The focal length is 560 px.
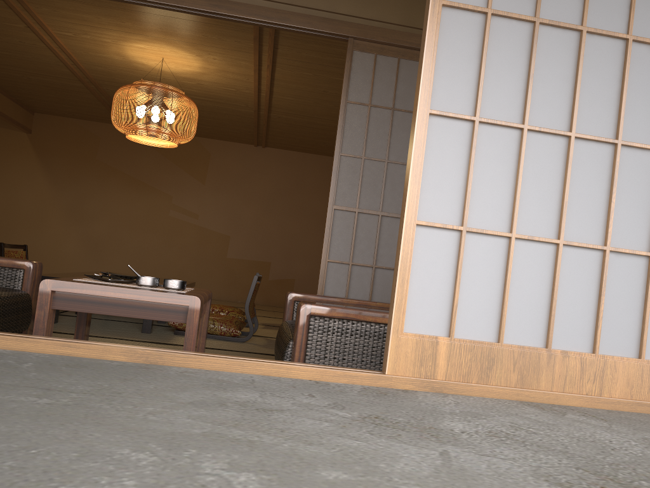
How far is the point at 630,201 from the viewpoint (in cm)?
347

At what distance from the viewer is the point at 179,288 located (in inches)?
83.1

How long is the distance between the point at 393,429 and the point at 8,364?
30.9 inches

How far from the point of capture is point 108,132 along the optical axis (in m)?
8.67

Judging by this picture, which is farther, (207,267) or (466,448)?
(207,267)

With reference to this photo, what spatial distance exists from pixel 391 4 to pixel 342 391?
260 cm

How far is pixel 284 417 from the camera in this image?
3.29 ft

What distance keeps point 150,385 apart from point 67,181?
839 centimetres

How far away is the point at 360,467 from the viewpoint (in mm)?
787

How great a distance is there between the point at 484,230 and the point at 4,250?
510 centimetres

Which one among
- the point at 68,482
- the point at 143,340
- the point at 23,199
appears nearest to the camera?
the point at 68,482

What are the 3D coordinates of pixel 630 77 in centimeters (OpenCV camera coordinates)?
(193, -112, 356)

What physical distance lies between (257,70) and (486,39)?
4268 mm

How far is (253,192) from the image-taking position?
8.93 m

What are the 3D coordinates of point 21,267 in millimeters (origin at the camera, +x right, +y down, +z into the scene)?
(-1339, 55, 2481)

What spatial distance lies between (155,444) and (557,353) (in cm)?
109

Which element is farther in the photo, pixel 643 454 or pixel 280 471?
pixel 643 454

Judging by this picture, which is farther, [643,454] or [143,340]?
[143,340]

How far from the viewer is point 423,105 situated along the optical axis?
143 centimetres

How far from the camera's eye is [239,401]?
1070 mm

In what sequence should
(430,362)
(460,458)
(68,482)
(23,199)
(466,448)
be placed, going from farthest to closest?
(23,199) > (430,362) > (466,448) > (460,458) > (68,482)

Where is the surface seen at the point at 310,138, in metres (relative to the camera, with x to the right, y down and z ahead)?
(-0.21, -1.66, 8.03)

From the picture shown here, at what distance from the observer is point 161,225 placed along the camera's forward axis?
8744 millimetres
